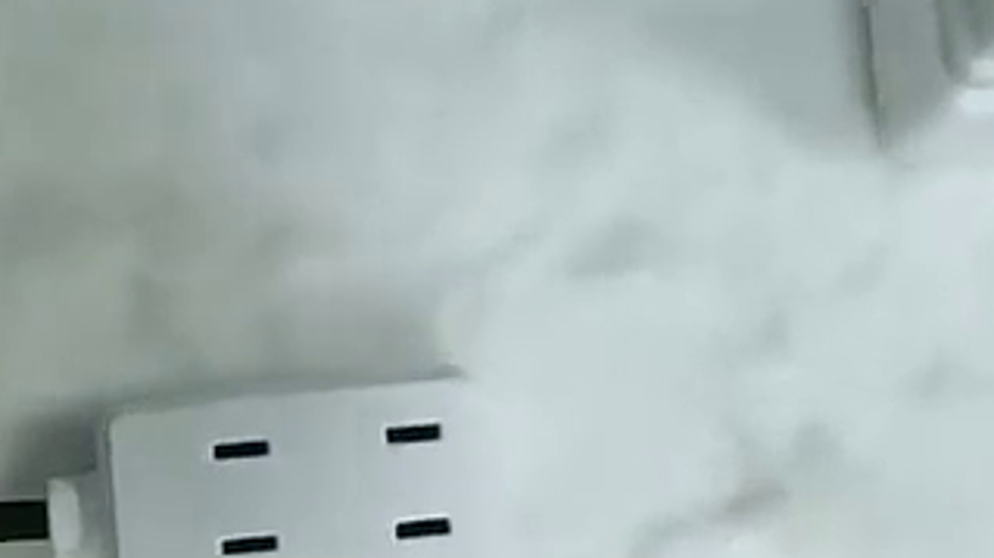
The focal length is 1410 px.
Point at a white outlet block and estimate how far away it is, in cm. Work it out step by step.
Position in the image: (350, 478)
Endpoints: (109, 510), (488, 478)
Size in pixels = √((488 - 109)² + (510 - 478)²) = 380 px
Actual size ≈ 5.1 cm
Depth = focal length · actual size / size in pixels = 1410 · 5.1 / 380 = 18.9 cm
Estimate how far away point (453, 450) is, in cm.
19.1
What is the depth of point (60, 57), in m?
0.207
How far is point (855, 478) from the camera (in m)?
0.203
